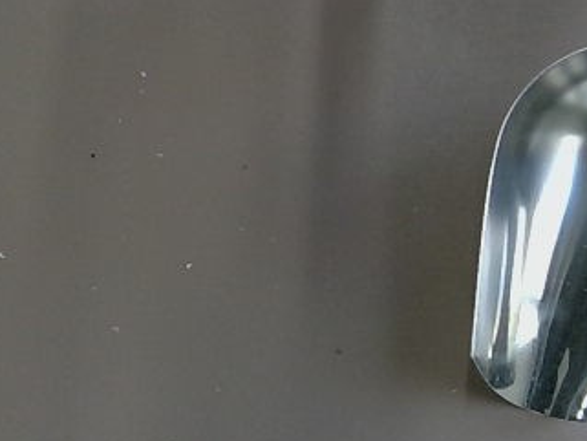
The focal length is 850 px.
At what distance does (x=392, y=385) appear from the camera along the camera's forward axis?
347 millimetres

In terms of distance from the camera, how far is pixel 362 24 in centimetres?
38.1

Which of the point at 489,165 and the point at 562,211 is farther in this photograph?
the point at 489,165

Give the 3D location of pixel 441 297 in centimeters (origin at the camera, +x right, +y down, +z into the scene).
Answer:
(6.2, 3.2, 35.1)

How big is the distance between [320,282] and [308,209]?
33 mm

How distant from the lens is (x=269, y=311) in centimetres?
36.1

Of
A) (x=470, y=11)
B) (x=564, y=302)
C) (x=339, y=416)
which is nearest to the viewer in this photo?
(x=564, y=302)

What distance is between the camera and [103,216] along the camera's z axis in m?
0.381

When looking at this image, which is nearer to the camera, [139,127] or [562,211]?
[562,211]

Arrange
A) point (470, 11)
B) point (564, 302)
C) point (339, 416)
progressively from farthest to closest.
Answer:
point (470, 11) > point (339, 416) > point (564, 302)

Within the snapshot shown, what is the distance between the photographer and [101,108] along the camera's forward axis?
391mm

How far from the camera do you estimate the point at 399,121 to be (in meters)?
0.369

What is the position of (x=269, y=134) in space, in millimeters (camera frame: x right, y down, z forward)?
(-10, -38, 377)

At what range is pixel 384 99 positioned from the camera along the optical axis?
0.372 metres

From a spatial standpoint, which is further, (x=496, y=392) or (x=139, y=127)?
(x=139, y=127)

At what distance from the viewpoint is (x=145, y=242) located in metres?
0.375

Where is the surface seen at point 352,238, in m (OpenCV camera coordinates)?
(0.025, 0.008, 0.362)

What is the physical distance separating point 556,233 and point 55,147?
0.224m

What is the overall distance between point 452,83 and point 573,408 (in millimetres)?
147

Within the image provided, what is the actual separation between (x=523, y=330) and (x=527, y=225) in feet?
0.134

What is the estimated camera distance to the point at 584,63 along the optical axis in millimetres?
318

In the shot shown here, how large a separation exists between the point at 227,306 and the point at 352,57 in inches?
4.84

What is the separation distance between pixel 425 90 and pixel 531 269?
3.74 inches
